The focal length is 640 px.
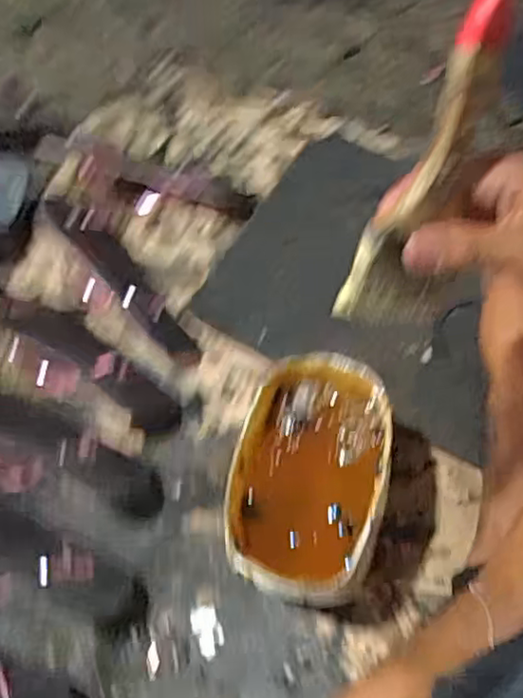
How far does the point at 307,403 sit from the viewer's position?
22.69 inches

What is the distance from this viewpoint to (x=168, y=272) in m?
0.772

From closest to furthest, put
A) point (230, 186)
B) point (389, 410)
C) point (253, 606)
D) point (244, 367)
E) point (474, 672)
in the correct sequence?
point (474, 672), point (389, 410), point (253, 606), point (244, 367), point (230, 186)

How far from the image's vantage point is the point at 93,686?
0.576 m

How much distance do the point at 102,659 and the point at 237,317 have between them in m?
0.357

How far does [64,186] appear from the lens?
79.1cm

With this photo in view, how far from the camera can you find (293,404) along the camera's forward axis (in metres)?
0.576

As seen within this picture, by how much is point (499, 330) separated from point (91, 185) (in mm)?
492

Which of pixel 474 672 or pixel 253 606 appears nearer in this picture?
pixel 474 672

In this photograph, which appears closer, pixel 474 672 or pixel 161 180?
pixel 474 672

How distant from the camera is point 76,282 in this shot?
2.603 feet

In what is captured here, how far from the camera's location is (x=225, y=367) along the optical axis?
0.694 metres

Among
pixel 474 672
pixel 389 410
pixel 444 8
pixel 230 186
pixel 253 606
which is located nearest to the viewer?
pixel 474 672

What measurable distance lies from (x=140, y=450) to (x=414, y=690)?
0.380 metres

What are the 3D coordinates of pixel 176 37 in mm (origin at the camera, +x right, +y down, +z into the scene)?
(-116, -456, 1062)

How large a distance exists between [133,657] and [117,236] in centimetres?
45.4

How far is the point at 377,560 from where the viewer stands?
0.589 m

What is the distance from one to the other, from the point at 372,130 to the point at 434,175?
50.1 centimetres

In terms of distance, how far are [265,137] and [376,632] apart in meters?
0.577

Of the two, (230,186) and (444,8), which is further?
(444,8)

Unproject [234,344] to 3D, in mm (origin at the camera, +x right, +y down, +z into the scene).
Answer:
(-25, -2, 710)

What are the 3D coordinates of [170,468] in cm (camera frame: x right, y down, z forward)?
(-8.6, 12.0, 64.4)

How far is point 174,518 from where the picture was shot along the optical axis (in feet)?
2.065
